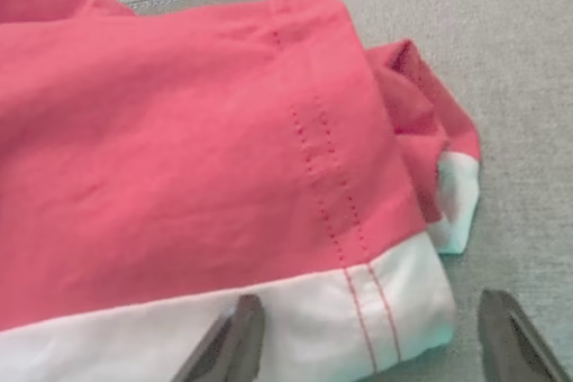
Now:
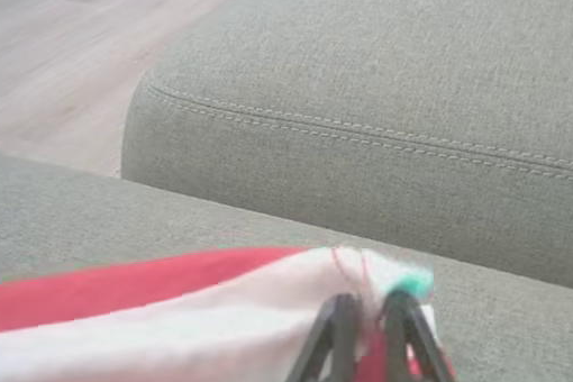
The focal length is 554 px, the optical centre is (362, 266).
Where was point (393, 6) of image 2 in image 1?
out of view
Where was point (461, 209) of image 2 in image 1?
hidden
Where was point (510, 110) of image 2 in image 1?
out of view
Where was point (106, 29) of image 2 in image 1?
out of view
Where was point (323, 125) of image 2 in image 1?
out of view
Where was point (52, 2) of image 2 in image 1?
out of view
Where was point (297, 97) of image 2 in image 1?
out of view
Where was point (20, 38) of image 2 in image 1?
out of view
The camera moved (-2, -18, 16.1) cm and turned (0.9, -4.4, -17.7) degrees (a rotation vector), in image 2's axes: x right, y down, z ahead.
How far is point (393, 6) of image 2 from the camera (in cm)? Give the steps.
In image 1: out of view, so can't triangulate
Estimated depth ≈ 38.9 cm
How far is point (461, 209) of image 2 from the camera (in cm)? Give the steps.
In image 1: hidden, so can't triangulate
Estimated depth ≈ 31.6 cm
